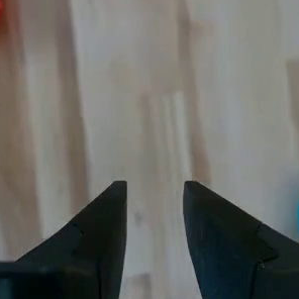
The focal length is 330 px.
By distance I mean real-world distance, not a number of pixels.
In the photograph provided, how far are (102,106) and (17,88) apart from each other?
73mm

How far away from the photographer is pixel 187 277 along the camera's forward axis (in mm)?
293

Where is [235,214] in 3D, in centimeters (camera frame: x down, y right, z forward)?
(1.6, 2.1, 8.3)

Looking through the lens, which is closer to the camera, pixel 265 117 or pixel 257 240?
pixel 257 240

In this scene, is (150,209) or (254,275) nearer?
(254,275)

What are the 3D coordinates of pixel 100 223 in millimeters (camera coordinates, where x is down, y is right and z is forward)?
(17, -11, 73)

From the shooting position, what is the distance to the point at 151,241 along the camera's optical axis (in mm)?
288

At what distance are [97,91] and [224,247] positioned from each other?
0.734 feet

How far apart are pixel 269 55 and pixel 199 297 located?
224 millimetres

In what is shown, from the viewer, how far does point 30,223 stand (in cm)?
27.4

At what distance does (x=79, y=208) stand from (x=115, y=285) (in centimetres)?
20.5

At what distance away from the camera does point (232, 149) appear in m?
0.294

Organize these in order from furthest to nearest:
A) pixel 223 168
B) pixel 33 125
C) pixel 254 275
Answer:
pixel 223 168 > pixel 33 125 > pixel 254 275

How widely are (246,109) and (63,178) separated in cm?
17.1

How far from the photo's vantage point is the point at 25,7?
266 mm

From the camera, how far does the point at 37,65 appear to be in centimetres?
26.9

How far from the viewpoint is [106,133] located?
0.915 feet

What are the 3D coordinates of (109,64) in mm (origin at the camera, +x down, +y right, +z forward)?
(-73, -35, 277)

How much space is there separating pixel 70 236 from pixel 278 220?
0.892ft

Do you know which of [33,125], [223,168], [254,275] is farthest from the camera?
[223,168]

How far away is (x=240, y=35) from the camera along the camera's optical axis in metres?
0.291

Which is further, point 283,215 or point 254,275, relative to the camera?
point 283,215

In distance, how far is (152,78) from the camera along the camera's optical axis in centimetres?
28.2
